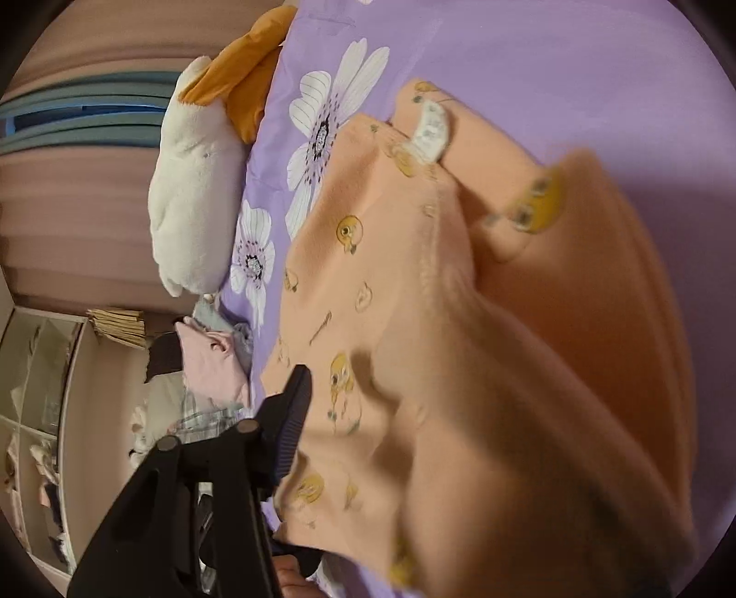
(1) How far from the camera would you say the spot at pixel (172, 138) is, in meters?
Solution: Approx. 0.307 meters
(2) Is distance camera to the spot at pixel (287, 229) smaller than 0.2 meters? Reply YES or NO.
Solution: NO
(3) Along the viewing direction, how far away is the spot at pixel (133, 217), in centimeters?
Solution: Approx. 96.8 centimeters
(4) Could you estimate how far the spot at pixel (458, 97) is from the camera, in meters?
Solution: Approx. 0.102 meters
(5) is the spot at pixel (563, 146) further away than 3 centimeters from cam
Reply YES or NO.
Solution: YES
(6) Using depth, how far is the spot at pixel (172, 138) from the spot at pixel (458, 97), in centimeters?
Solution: Approx. 43.6 centimeters
